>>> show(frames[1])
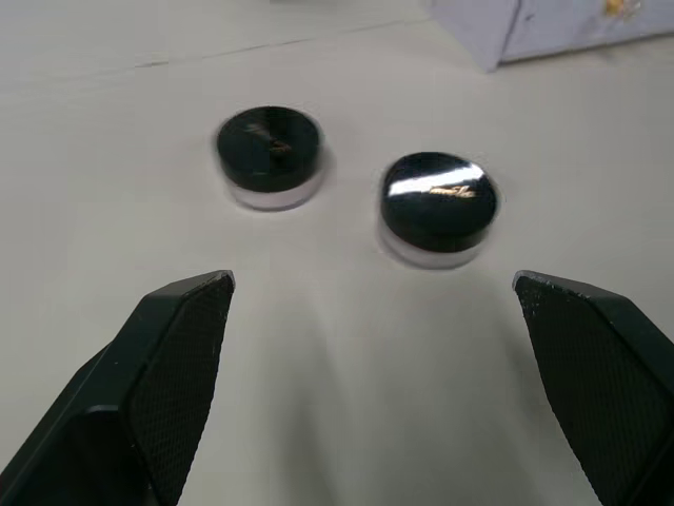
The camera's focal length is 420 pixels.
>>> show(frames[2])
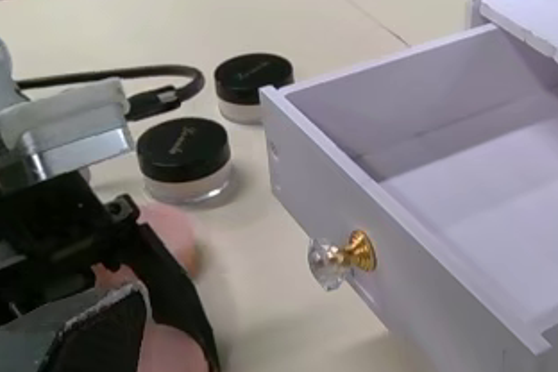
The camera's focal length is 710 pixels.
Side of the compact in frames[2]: left.
